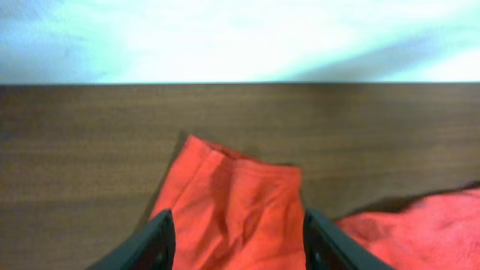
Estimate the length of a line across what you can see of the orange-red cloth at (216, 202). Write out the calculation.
Actual size ~ 18.1 cm
Edge pixels: (156, 202), (301, 202)
Apparent size = 301 - 156 = 145 px
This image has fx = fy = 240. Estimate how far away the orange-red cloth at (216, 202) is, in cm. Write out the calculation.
Distance from the camera = focal length * actual size / apparent size = 240 * 18.1 / 145 = 30.0 cm
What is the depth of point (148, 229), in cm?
7.5
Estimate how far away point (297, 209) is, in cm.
31.2
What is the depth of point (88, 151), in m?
0.30
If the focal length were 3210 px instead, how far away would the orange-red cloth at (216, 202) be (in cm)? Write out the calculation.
Distance from the camera = focal length * actual size / apparent size = 3210 * 18.1 / 145 = 400.7 cm
